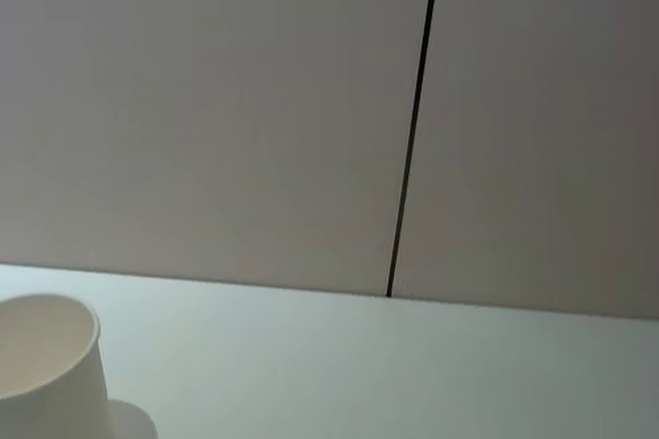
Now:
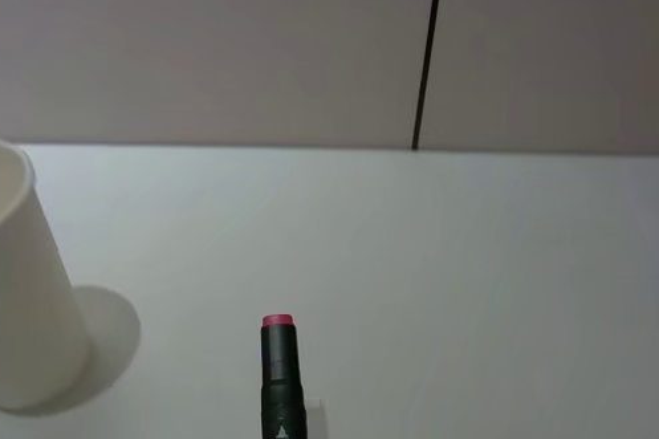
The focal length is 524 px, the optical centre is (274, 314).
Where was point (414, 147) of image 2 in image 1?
[388, 294]
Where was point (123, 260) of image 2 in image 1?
[145, 378]
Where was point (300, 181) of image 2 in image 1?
[294, 317]
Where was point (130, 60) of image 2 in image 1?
[162, 213]
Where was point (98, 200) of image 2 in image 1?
[125, 323]
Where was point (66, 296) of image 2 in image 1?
[106, 414]
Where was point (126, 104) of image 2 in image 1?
[154, 244]
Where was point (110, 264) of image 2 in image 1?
[133, 381]
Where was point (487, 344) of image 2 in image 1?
out of view
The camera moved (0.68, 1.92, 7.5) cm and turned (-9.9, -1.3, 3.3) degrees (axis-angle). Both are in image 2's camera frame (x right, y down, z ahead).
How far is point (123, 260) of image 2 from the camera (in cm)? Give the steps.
Same point in image 1: (145, 378)
Lens distortion: small
Without the rotation = (145, 378) rotated by (9.9, 1.3, -3.3) degrees = (160, 294)
Disparity in x = 160 - 123 = 37 px
Pixels from centre = 160 - 274 = -114 px
Depth = (focal length * move right - pixels from centre * move ahead) / disparity = (524 * 0.68 - (-114) * 7.5) / 37 = (356.32 - (-855)) / 37 = 1211.32 / 37 = 32.7 cm
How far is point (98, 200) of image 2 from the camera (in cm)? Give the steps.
Same point in image 1: (125, 323)
Lens distortion: small
Without the rotation = (125, 323) rotated by (9.9, 1.3, -3.3) degrees = (134, 240)
Disparity in y = 240 - 200 = 40 px
Pixels from centre = 240 - 314 = -74 px
Depth = (focal length * move down - pixels from centre * move ahead) / disparity = (524 * 1.92 - (-74) * 7.5) / 40 = (1006.08 - (-555)) / 40 = 1561.08 / 40 = 39.0 cm
